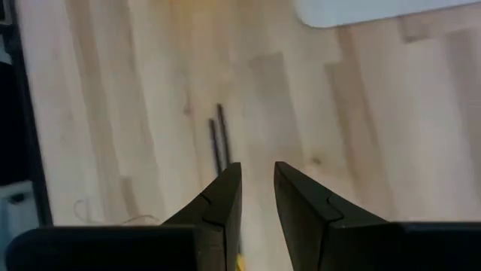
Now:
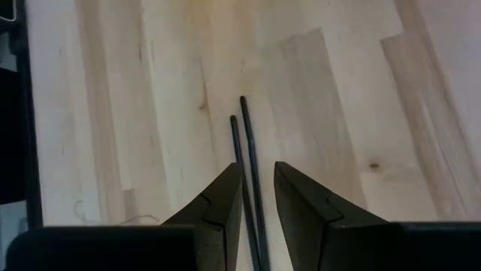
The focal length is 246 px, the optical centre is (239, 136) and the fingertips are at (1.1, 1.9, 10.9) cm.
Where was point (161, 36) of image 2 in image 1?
[149, 44]
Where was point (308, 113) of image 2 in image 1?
[270, 119]
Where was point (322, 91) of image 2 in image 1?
[281, 102]
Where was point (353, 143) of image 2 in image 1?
[302, 143]
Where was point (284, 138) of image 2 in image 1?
[252, 139]
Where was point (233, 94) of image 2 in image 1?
[211, 101]
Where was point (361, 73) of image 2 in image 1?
[310, 90]
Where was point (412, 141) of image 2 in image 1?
[343, 142]
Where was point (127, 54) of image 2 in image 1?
[119, 58]
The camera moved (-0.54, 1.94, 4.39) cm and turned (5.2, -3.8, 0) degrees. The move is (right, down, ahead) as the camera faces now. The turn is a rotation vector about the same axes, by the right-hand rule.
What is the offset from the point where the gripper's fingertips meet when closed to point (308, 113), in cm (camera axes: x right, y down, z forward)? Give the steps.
Same point in image 1: (270, 119)
Lens distortion: small
With the camera's turn undone = (270, 119) rotated by (-5.2, 3.8, 0) degrees = (287, 141)
Parallax in y = 141 - 113 = 28 px
Pixels from centre = 141 - 136 = 5 px
Depth = (focal length · move down - pixels from centre · move ahead) / parallax = (246 · 1.94 - 5 · 4.39) / 28 = (477.24 - 21.95) / 28 = 455.29 / 28 = 16.3 cm
Right of the camera = (x - centre x) · depth / focal length = (308 - 239) · 16.3 / 246 = 4.6 cm
Down from the camera = (y - centre y) · depth / focal length = (113 - 136) · 16.3 / 246 = -1.5 cm
Offset = (right, down, depth) - fingertips = (4.6, -1.5, 16.3) - (1.1, 1.9, 10.9) = (3.5, -3.4, 5.4) cm
Between the fingers? no
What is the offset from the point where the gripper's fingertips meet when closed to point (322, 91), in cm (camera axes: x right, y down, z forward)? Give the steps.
Same point in image 1: (281, 102)
Lens distortion: small
With the camera's turn undone = (281, 102) rotated by (-5.2, 3.8, 0) degrees = (298, 124)
Parallax in y = 124 - 91 = 33 px
Pixels from centre = 124 - 136 = -12 px
Depth = (focal length · move down - pixels from centre · move ahead) / parallax = (246 · 1.94 - (-12) · 4.39) / 33 = (477.24 - (-52.68)) / 33 = 529.92 / 33 = 16.1 cm
Right of the camera = (x - centre x) · depth / focal length = (322 - 239) · 16.1 / 246 = 5.4 cm
Down from the camera = (y - centre y) · depth / focal length = (91 - 136) · 16.1 / 246 = -2.9 cm
Offset = (right, down, depth) - fingertips = (5.4, -2.9, 16.1) - (1.1, 1.9, 10.9) = (4.3, -4.8, 5.2) cm
Between the fingers? no
